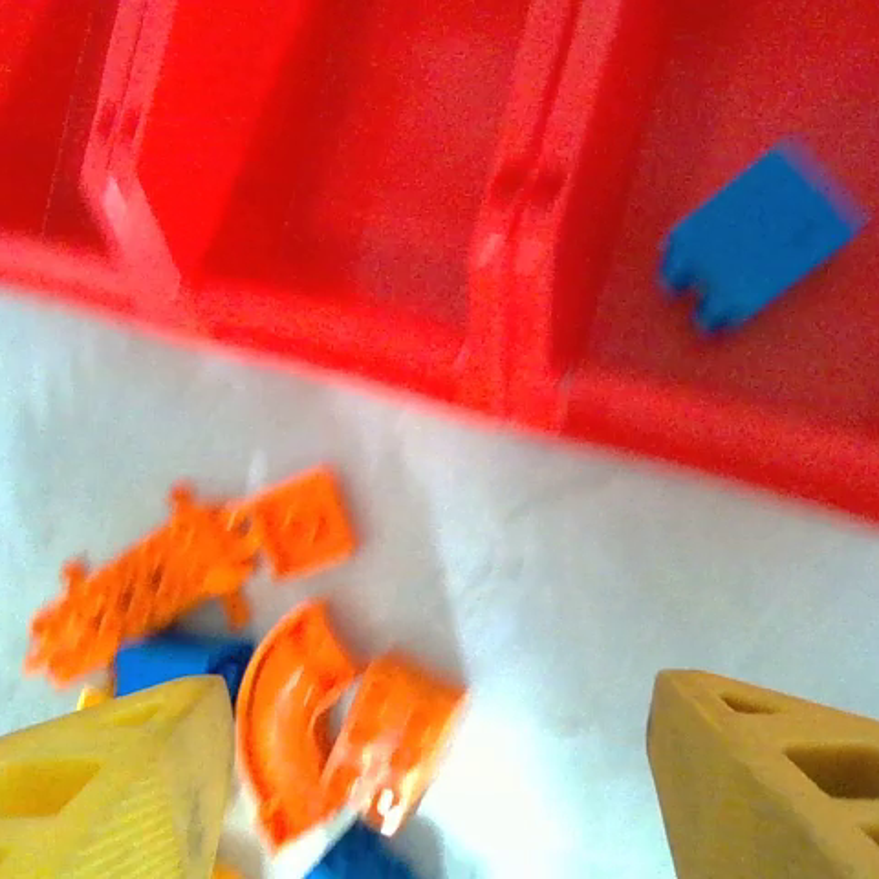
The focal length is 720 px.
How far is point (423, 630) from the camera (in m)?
0.254
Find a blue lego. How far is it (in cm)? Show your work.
Position in the image: (771, 227)
Opposite edges: (717, 192), (790, 284)
Apparent size = √((790 − 717)² + (284 − 192)²) = 117 px
True size ≈ 3.1 cm
Distance from the camera = focal length × true size ÷ apparent size = 720 × 3.1 ÷ 117 = 19.1 cm
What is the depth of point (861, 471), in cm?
17.3
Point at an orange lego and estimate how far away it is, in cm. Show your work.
Position in the image: (389, 749)
Opposite edges: (361, 813), (421, 670)
Apparent size = √((421 − 361)² + (813 − 670)²) = 155 px
True size ≈ 5.0 cm
Distance from the camera = focal length × true size ÷ apparent size = 720 × 5.0 ÷ 155 = 23.2 cm
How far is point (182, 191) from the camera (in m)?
0.220
